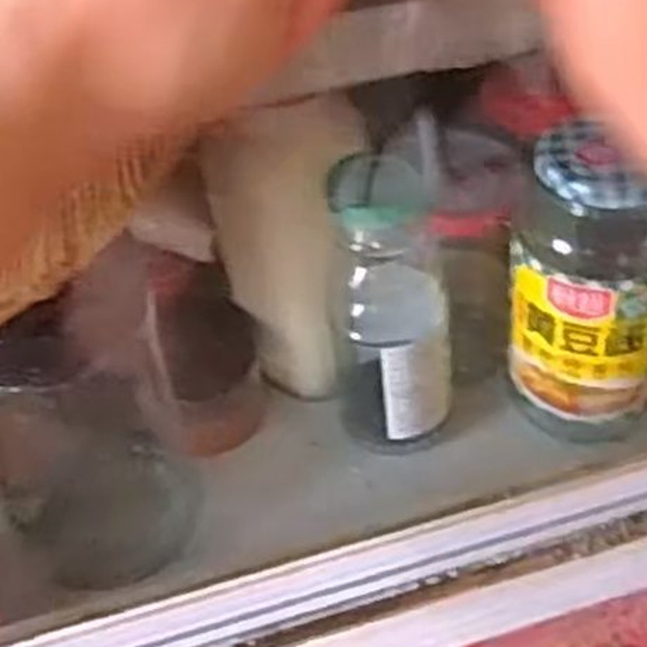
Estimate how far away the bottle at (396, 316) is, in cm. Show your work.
Edges: (383, 152), (398, 445)
True size ≈ 14.6 cm
Size in the image = √((398 − 383)² + (445 − 152)²) = 293 px
Focal length ≈ 1010 px
Distance = focal length × true size ÷ size in the image = 1010 × 14.6 ÷ 293 = 50.3 cm
